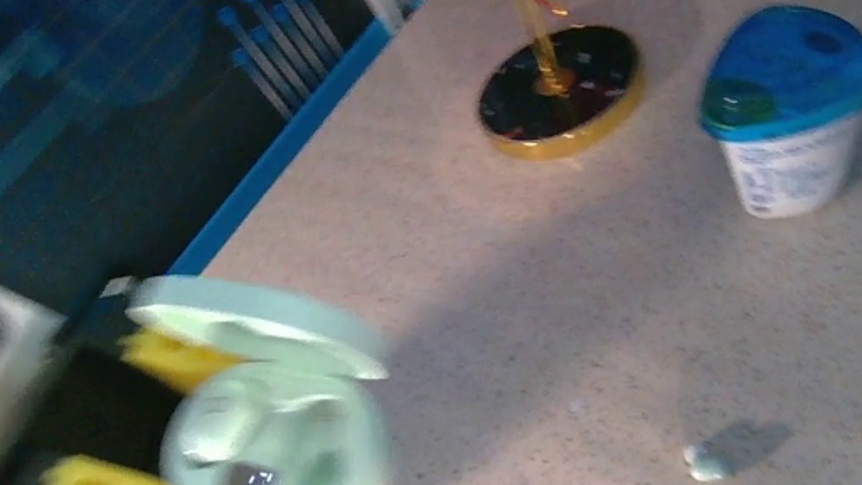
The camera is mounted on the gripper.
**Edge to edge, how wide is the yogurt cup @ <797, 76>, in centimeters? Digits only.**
9.4

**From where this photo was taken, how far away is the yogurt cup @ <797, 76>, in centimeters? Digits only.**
37.5

